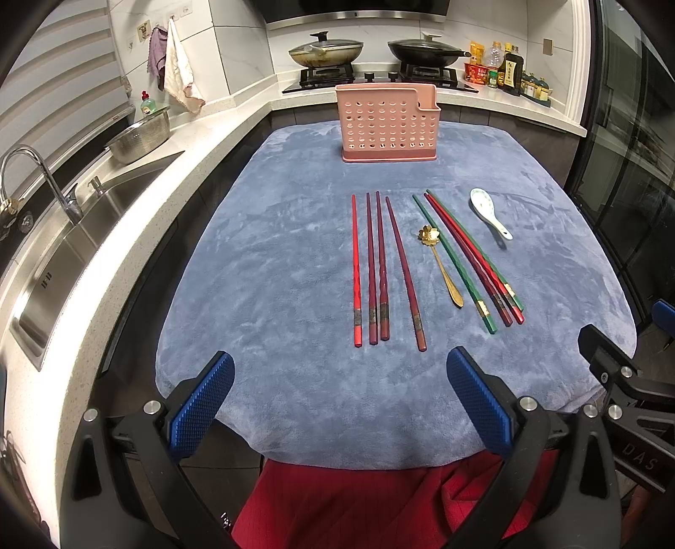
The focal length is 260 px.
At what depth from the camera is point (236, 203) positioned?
42.4 centimetres

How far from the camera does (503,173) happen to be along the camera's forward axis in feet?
1.365

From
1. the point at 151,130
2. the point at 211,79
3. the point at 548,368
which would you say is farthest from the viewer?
the point at 211,79

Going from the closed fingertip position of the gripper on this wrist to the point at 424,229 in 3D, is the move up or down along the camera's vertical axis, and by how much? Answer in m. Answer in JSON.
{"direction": "up", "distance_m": 0.092}

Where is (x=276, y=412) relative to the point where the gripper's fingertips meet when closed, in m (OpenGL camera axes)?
(-0.057, -0.095, -0.083)

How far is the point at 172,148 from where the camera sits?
565 millimetres

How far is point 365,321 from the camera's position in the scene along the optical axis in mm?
263

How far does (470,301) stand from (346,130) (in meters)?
0.353

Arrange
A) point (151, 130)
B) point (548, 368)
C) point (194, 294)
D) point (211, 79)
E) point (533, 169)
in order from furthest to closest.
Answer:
point (211, 79) → point (151, 130) → point (533, 169) → point (194, 294) → point (548, 368)

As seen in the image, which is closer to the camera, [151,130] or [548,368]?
[548,368]

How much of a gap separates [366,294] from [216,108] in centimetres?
92.1

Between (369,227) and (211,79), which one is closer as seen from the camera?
(369,227)

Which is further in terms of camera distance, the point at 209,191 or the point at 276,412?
the point at 209,191

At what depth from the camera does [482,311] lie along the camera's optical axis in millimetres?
245

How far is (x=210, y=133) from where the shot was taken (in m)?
0.569

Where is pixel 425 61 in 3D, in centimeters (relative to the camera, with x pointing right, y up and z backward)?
(35.5, 86.6, -74.8)

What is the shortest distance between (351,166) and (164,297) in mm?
404

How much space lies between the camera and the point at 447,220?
0.338 m

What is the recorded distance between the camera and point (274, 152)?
0.536m

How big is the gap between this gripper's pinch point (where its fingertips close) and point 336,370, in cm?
11.7

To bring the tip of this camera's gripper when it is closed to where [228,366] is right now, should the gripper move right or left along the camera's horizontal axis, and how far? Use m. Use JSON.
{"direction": "left", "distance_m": 0.048}

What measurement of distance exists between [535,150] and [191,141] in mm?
1250

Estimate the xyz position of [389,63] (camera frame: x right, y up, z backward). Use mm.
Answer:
(268, 1092, -1000)

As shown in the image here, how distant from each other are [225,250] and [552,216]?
0.543 m

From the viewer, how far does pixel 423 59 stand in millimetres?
738

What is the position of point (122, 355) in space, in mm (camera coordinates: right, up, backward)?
(-301, -114, -256)

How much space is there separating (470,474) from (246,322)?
0.287 metres
